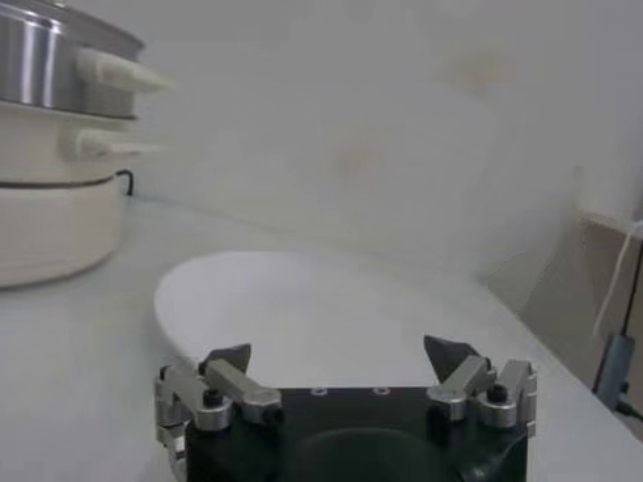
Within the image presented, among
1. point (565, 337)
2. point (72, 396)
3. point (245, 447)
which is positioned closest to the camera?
point (245, 447)

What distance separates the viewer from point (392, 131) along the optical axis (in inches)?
27.56

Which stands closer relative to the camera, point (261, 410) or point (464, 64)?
point (261, 410)

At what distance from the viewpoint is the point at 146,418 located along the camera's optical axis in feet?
0.82

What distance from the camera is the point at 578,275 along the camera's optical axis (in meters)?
0.74

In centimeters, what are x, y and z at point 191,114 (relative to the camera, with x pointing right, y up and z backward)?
(-21.2, 20.6, -70.7)

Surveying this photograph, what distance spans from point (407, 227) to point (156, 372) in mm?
523

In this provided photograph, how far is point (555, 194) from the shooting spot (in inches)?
28.06

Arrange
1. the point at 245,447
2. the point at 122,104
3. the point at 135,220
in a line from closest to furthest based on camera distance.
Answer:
the point at 245,447, the point at 122,104, the point at 135,220

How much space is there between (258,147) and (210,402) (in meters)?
0.61

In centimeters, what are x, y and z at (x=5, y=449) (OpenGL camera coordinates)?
(-15.7, -10.3, -20.9)

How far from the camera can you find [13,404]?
0.24 meters

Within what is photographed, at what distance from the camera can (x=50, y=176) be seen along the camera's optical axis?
1.122ft

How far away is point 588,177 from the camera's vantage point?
705 mm

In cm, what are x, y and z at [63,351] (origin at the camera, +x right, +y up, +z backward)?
(-17.7, -7.6, -29.2)

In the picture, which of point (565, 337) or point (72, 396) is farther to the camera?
point (565, 337)

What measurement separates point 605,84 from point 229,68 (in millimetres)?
595

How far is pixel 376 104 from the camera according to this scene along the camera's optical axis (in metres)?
0.69

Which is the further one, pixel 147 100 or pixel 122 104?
pixel 147 100

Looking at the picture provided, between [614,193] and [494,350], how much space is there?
1.555 ft

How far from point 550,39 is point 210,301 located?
64.4 cm

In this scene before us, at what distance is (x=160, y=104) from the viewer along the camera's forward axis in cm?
70.4

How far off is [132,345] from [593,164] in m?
0.73
